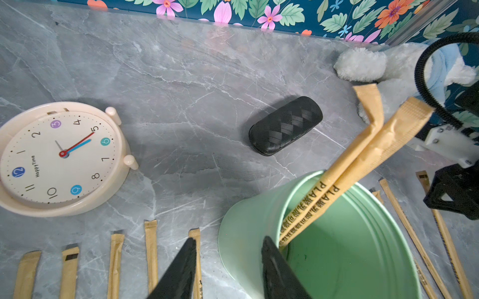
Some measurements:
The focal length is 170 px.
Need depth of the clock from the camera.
19.0 centimetres, roughly.
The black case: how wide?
roughly 5.7 centimetres
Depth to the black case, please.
About 28.9 centimetres.
